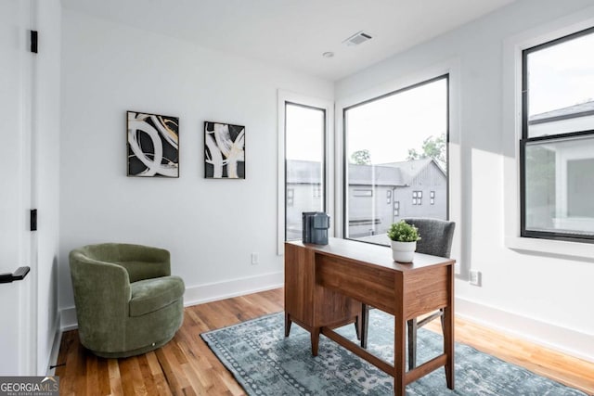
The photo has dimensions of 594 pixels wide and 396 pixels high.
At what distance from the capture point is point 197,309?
3271mm

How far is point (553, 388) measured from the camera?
1.92m

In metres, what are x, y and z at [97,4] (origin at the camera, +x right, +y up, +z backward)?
(-1.74, 1.69, -2.70)

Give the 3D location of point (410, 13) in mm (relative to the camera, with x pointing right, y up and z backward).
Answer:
(1045, 1698, -2844)

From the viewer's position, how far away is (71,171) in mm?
2793

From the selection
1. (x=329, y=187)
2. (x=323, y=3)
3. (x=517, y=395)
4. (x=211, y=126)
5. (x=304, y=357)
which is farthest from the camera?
(x=329, y=187)

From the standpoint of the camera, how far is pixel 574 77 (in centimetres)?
244

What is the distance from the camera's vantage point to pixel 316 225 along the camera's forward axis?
2.44 m

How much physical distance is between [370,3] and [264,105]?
1.72m

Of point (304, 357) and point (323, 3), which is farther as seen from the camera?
point (323, 3)

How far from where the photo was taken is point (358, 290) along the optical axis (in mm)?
1952

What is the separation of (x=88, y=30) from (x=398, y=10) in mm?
2854

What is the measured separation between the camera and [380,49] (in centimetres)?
359

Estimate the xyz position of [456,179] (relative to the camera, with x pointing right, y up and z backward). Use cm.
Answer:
(159, 19, -309)

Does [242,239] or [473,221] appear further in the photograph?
[242,239]

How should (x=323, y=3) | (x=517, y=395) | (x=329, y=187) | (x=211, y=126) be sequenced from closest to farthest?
(x=517, y=395) → (x=323, y=3) → (x=211, y=126) → (x=329, y=187)

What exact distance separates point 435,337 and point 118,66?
3.82 m

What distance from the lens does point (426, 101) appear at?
11.5ft

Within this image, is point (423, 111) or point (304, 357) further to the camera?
point (423, 111)

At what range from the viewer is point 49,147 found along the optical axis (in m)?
2.12

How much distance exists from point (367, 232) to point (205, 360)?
2.72 meters

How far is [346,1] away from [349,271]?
89.2 inches

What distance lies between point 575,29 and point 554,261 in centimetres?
181
